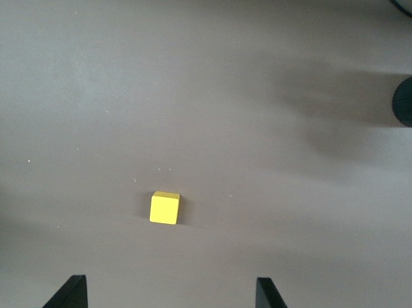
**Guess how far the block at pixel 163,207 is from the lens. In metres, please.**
It's 0.536 m away.

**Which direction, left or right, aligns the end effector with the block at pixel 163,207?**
The block at pixel 163,207? left.

